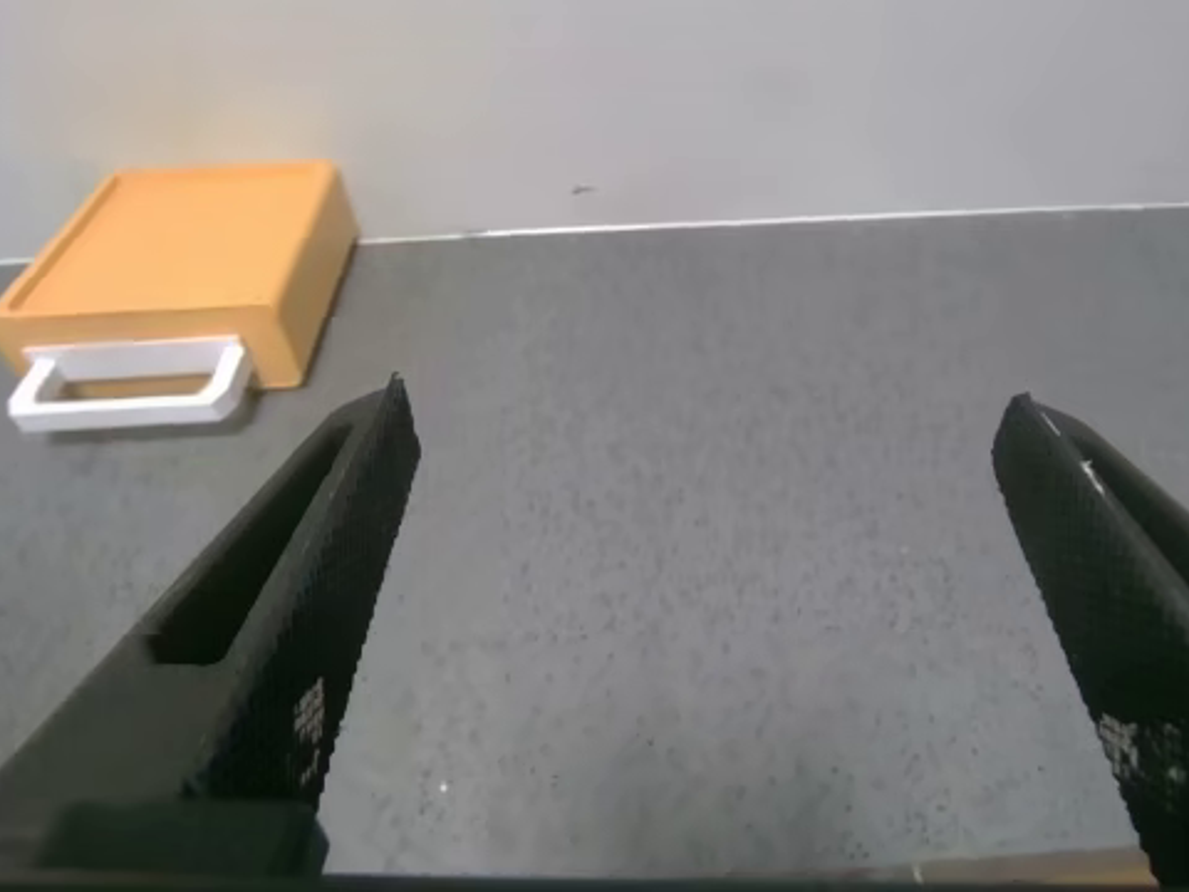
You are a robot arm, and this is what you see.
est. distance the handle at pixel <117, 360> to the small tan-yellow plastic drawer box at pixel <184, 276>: 7.5 cm.
